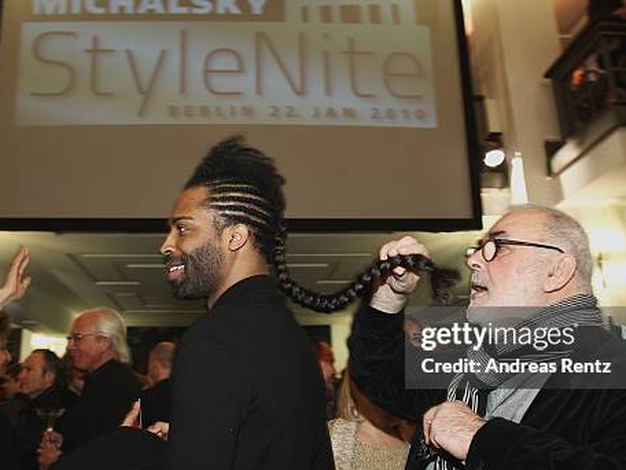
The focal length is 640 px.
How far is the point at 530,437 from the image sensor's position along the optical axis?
1.02 meters

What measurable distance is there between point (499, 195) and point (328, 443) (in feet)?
17.1

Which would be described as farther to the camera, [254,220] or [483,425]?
[254,220]

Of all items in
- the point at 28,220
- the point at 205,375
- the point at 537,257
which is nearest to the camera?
the point at 205,375

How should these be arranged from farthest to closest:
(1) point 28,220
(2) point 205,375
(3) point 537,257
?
(1) point 28,220
(3) point 537,257
(2) point 205,375

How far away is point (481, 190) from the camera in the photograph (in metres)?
5.58

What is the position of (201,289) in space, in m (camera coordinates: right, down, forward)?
(-0.23, 0.11, 1.31)

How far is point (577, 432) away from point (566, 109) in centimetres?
548

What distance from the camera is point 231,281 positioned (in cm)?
132

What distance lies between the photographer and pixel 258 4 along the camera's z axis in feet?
19.3

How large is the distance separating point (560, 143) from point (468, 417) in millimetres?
5445

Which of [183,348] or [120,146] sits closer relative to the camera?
[183,348]

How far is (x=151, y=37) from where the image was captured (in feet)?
18.6

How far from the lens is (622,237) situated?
612cm

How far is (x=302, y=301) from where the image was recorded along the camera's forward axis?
1.29 meters

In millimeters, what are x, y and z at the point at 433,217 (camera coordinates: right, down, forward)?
(1033, -147, 5482)

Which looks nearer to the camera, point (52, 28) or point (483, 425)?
point (483, 425)

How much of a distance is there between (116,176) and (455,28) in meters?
3.35

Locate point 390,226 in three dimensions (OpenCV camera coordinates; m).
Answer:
(0.66, -0.07, 5.40)

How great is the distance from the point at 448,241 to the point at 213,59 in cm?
302

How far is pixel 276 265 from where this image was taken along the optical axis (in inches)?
55.5

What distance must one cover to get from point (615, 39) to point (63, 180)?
4.79 metres

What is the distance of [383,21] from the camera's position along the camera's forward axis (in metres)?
5.86
